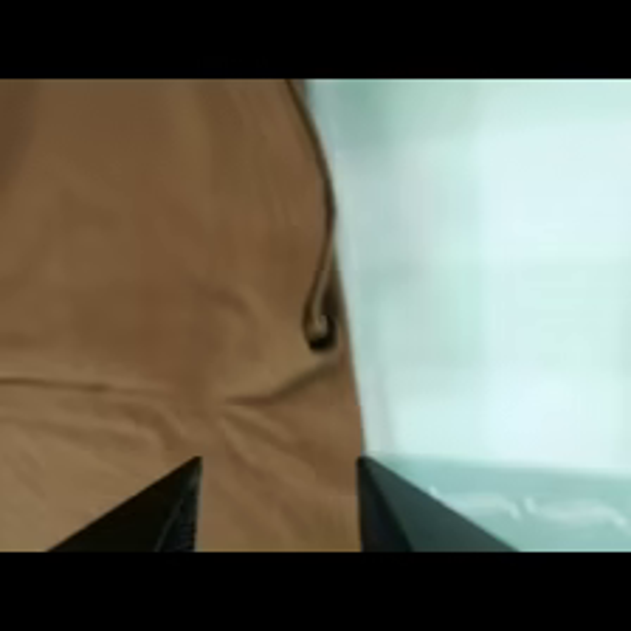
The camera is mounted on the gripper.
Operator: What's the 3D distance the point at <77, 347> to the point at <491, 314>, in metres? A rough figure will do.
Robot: Looks like 0.20 metres.
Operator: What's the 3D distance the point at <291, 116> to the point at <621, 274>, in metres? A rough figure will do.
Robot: Looks like 0.12 metres.
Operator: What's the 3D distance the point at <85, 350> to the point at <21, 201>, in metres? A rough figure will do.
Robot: Looks like 0.08 metres.
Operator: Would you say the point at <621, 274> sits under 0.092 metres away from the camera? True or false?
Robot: False.
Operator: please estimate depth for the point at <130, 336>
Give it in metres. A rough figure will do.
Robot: It's 0.30 metres away.
